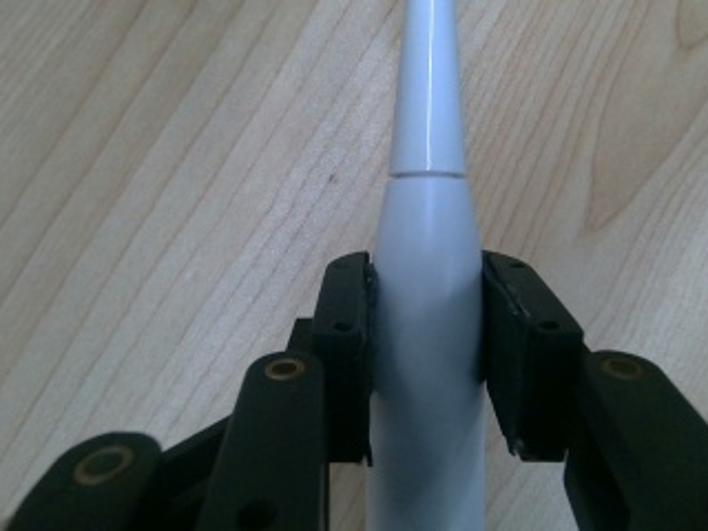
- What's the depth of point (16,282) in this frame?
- 12.6 centimeters
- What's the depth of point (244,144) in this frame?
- 12.7 centimeters
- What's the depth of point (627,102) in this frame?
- 12.6 centimeters
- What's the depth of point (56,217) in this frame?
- 12.7 centimeters
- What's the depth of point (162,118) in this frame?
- 12.7 centimeters
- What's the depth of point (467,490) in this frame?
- 8.7 centimeters
